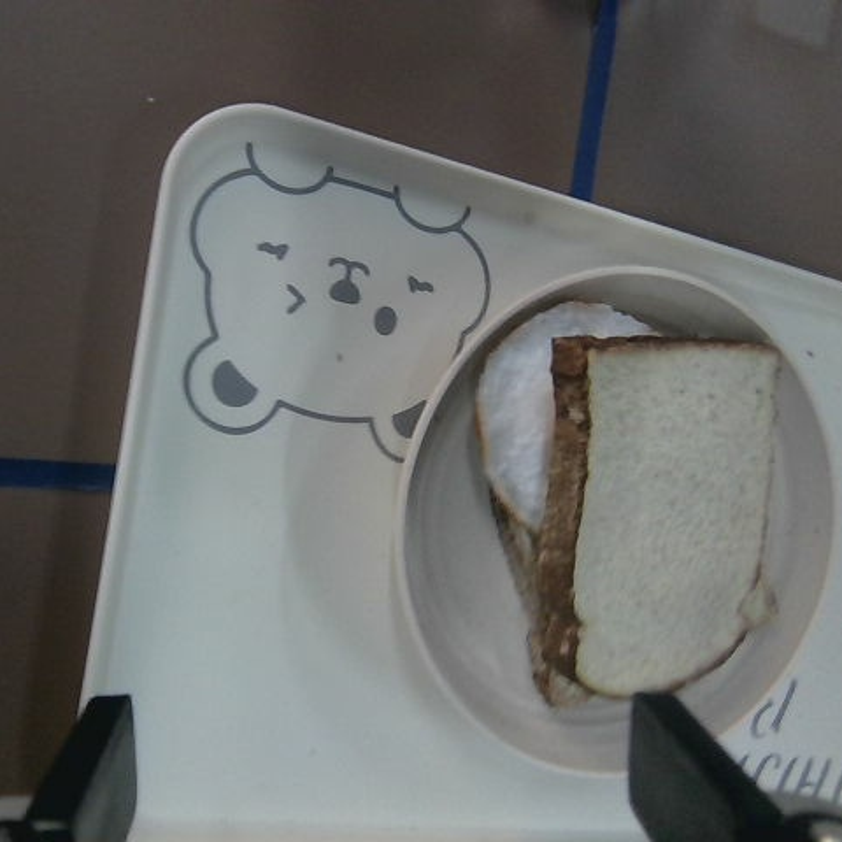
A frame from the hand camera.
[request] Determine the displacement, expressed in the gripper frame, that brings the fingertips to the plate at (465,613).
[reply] 4.6 cm right / 3.4 cm down / 15.5 cm forward
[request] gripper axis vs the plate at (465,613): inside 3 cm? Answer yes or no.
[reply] No
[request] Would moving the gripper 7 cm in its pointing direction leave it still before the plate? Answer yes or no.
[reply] Yes
